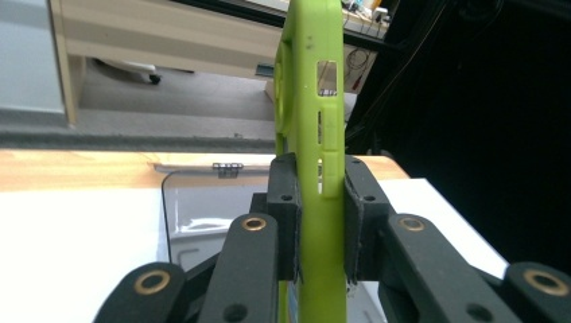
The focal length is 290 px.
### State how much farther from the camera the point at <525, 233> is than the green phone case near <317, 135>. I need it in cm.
98 cm.

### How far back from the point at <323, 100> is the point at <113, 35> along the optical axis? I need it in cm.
107 cm.

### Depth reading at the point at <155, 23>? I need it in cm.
118 cm.

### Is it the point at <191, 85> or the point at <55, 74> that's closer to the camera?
The point at <55, 74>.

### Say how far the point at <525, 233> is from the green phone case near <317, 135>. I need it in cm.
134 cm.

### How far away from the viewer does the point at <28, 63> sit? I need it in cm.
109 cm.

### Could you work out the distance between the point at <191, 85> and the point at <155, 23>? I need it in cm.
78 cm.

